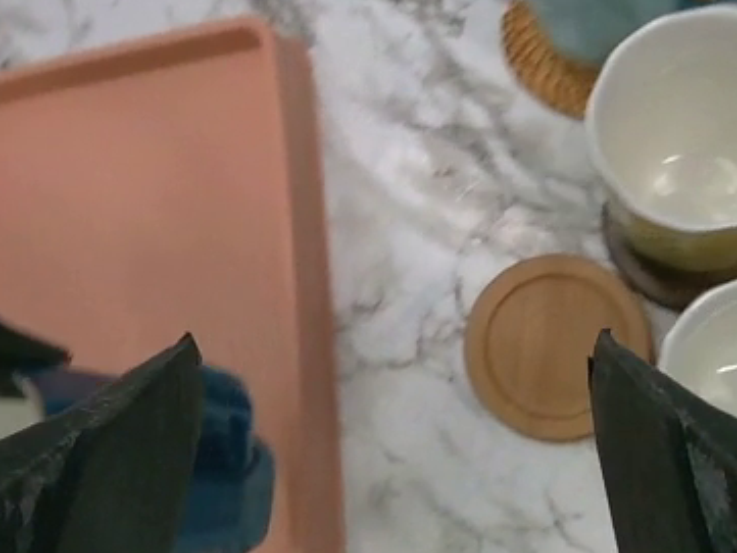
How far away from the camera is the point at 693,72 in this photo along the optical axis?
0.290m

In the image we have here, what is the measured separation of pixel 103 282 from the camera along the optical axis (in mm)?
472

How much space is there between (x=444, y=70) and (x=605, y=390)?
0.330 m

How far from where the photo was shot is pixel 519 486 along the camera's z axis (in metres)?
0.382

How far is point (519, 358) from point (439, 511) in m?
0.085

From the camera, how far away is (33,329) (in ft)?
1.580

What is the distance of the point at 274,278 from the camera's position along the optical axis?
433mm

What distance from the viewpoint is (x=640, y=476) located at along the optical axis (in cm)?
11.3

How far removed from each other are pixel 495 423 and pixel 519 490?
3.4 centimetres

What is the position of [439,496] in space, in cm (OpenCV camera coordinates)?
(3.5, 10.8, 39.5)

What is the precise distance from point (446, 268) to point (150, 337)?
0.170 m

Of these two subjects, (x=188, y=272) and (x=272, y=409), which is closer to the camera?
(x=272, y=409)

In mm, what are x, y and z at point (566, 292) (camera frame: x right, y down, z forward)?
(96, 8, 385)

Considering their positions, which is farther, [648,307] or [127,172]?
[127,172]

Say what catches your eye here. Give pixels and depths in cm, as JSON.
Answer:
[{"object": "bare tan coaster", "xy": [542, 343], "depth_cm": 38.5}, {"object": "desk", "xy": [382, 7], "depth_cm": 45.9}]

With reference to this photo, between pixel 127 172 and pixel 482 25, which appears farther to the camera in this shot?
pixel 127 172

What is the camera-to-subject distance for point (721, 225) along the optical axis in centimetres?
25.8

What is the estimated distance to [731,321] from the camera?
27.0 centimetres
